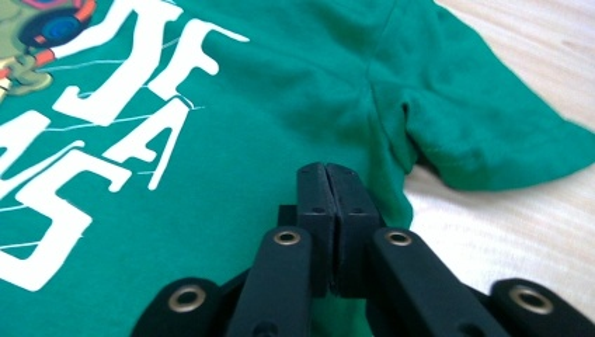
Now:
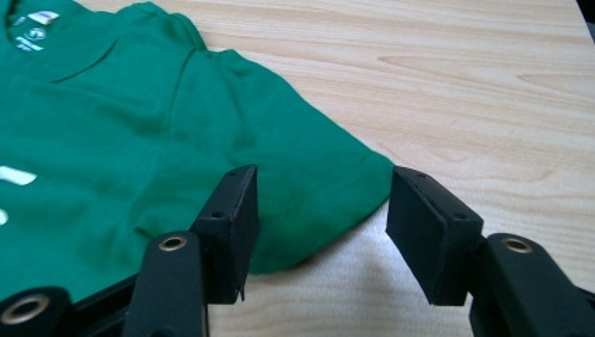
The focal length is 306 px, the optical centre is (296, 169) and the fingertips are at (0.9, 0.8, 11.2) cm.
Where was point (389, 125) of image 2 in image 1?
[573, 107]
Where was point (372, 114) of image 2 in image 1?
[554, 91]
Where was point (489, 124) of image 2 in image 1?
out of view
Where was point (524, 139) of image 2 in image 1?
out of view
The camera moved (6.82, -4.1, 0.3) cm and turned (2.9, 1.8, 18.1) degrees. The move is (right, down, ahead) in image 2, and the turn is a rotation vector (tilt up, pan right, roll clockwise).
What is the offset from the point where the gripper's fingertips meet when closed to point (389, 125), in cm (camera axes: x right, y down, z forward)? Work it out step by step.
Same point in image 1: (573, 107)
Lens distortion: small
With the camera's turn undone = (573, 107) rotated by (-2.9, -1.8, -18.1) degrees = (523, 46)
Disparity in x = 523 - 389 = 134 px
Pixels from centre = 523 - 296 = 227 px
Depth = (focal length · move right - pixels from centre · move ahead) / disparity = (306 · 6.82 - 227 · 0.3) / 134 = (2086.92 - 68.1) / 134 = 2018.82 / 134 = 15.1 cm
Right of the camera = (x - centre x) · depth / focal length = (389 - 296) · 15.1 / 306 = 4.6 cm
Down from the camera = (y - centre y) · depth / focal length = (125 - 169) · 15.1 / 306 = -2.2 cm
Offset = (right, down, depth) - fingertips = (4.6, -2.2, 15.1) - (0.9, 0.8, 11.2) = (3.7, -3.0, 3.9) cm
If I closed now, would that point be between the fingertips? no
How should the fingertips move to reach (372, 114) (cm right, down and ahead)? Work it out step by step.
Same point in image 1: (554, 91)
Lens distortion: small
With the camera's turn undone = (554, 91) rotated by (-2.9, -1.8, -18.1) degrees = (501, 37)
Disparity in x = 501 - 372 = 129 px
Pixels from centre = 501 - 296 = 205 px
Depth = (focal length · move right - pixels from centre · move ahead) / disparity = (306 · 6.82 - 205 · 0.3) / 129 = (2086.92 - 61.5) / 129 = 2025.42 / 129 = 15.7 cm
Right of the camera = (x - centre x) · depth / focal length = (372 - 296) · 15.7 / 306 = 3.9 cm
Down from the camera = (y - centre y) · depth / focal length = (114 - 169) · 15.7 / 306 = -2.8 cm
Offset = (right, down, depth) - fingertips = (3.9, -2.8, 15.7) - (0.9, 0.8, 11.2) = (3.0, -3.6, 4.5) cm
If I closed now, would that point be between the fingertips? no
